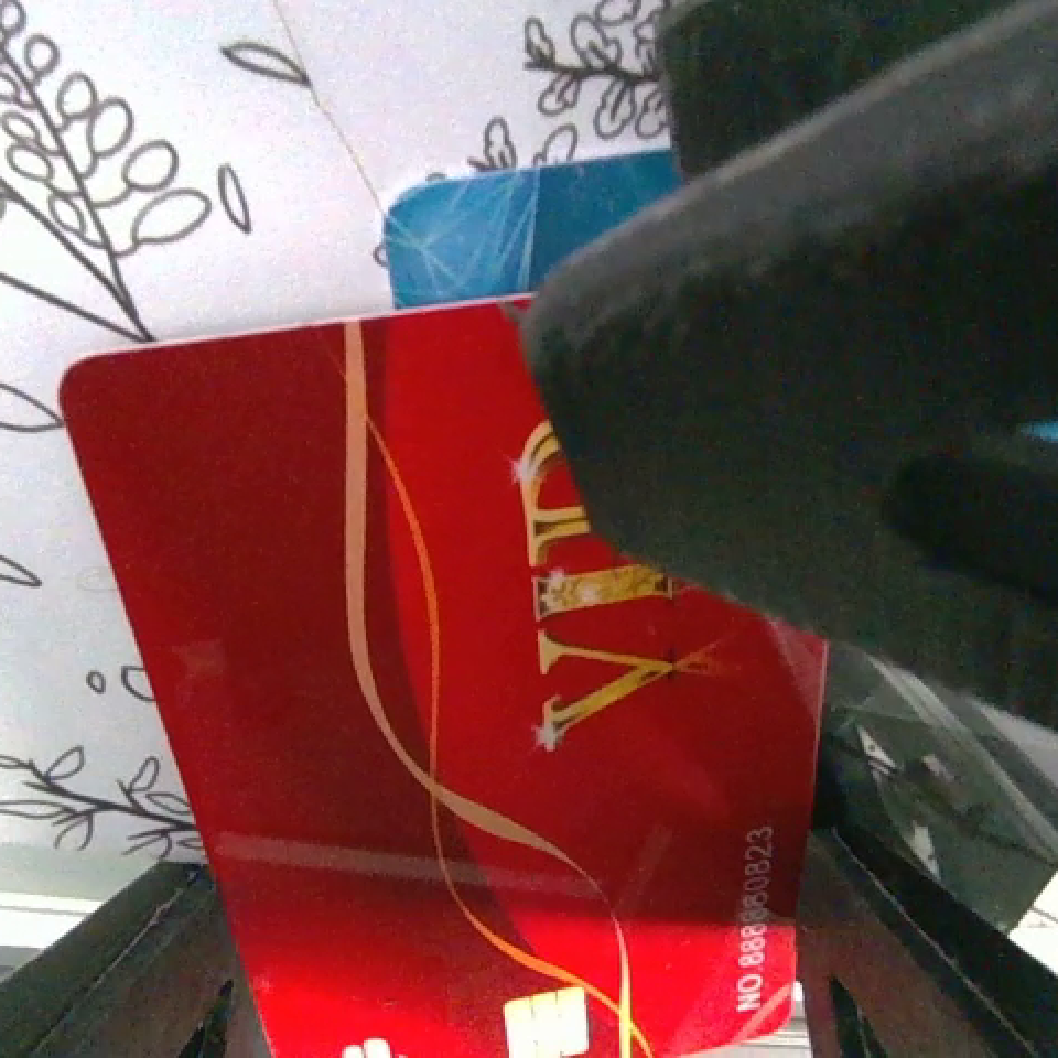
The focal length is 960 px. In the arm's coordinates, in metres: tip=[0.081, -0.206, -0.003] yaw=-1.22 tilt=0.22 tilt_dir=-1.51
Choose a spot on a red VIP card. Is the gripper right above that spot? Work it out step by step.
Red VIP card: at (490, 726)
Where the gripper would land: (536, 871)
Gap right in the image ≈ -0.005 m
Gap up in the image ≈ 0.025 m
Image right, in the arm's axes = (cos(yaw), sin(yaw)) = (cos(-1.22), sin(-1.22)) = (0.344, -0.939)
Image up, in the arm's axes = (-sin(yaw), cos(yaw)) = (0.939, 0.344)
Move = gap right * image right + gap up * image up = -0.005 * (0.344, -0.939) + 0.025 * (0.939, 0.344) = (0.022, 0.013) m
Target = tip + move = (0.081, -0.206) + (0.022, 0.013) = (0.103, -0.193) m
Distance to move = sqrt(0.022^2 + 0.013^2) = 0.026 m
Lined up (within 0.02 m)? 0.026 >= 0.02, so no
